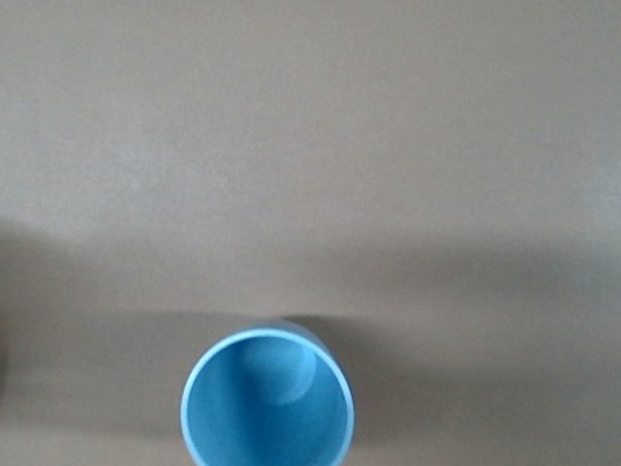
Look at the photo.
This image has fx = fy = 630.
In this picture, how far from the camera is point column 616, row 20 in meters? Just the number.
0.377

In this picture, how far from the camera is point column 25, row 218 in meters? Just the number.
0.374

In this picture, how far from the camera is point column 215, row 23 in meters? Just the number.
0.374

